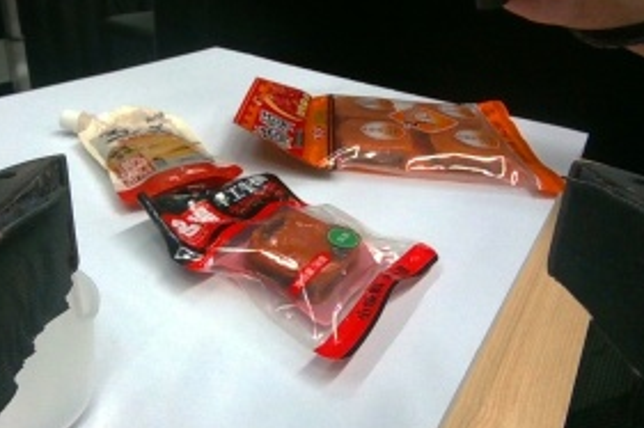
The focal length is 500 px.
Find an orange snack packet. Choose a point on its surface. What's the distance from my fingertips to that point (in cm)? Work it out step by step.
Where the fingertips would meet: at (308, 194), depth ≈ 11.4 cm
Orange snack packet: at (406, 138), depth ≈ 42.0 cm
Ahead = object depth - fingertip depth = 42.0 - 11.4 = 30.6 cm
Right of the fingertips ≈ 10.9 cm
Down from the fingertips ≈ -2.7 cm
Straight-line distance = sqrt(ahead^2 + right^2 + down^2) = sqrt(30.6^2 + 10.9^2 + (-2.7)^2) = 32.6 cm
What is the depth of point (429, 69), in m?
1.17
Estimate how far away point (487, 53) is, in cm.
106.8
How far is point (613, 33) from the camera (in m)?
0.36
